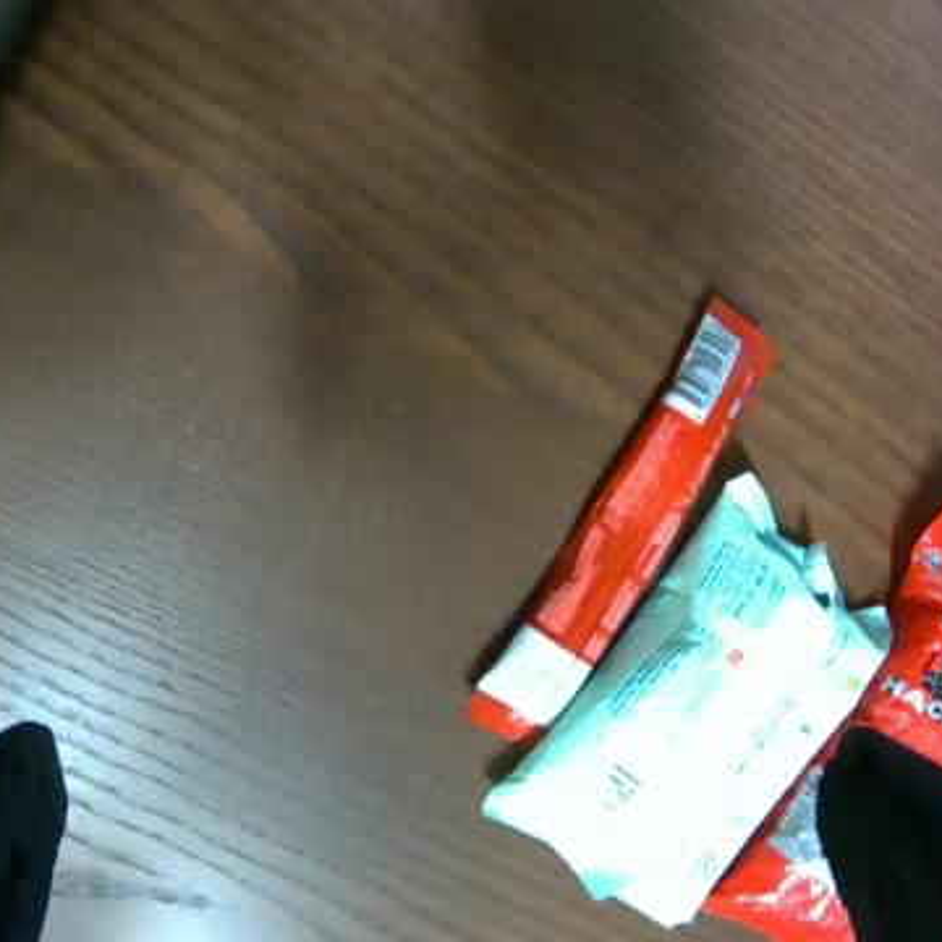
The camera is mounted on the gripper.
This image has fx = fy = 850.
With the gripper as reference, the red snack pouch located at <624, 537> sits to the right.
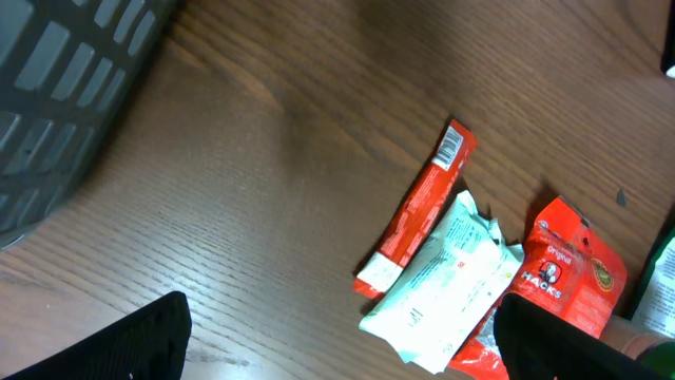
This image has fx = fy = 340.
With the gripper as reference, the packet located at <427, 315> sits to the right.
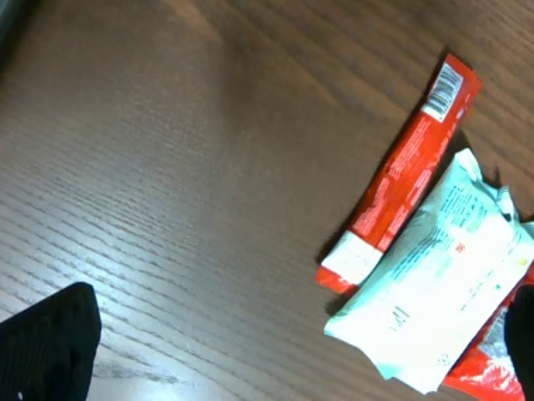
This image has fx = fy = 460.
With the gripper as reference, the red snack pouch located at <400, 182> sits to the right.
